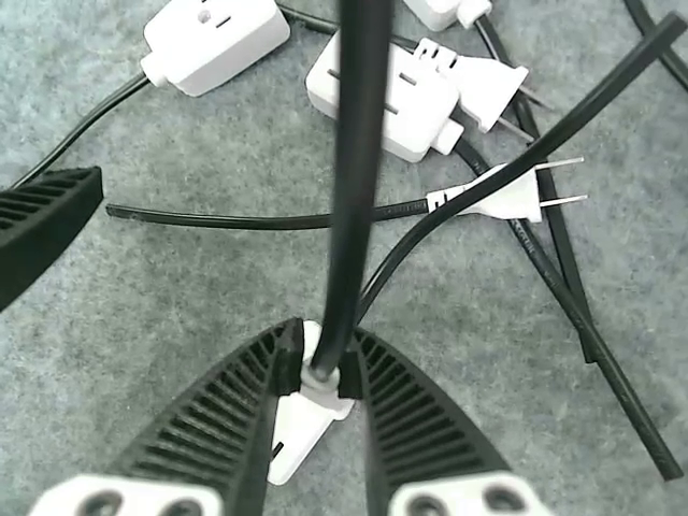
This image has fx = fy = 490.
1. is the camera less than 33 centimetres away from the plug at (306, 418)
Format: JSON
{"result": true}
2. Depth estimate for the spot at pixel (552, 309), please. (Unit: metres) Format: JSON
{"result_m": 0.170}
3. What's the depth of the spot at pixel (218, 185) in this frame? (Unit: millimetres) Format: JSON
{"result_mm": 191}
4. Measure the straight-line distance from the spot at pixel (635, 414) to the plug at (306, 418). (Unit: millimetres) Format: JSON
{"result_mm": 101}
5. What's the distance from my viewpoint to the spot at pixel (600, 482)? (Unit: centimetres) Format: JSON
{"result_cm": 16.3}
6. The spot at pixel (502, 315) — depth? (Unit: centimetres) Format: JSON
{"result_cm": 17.2}
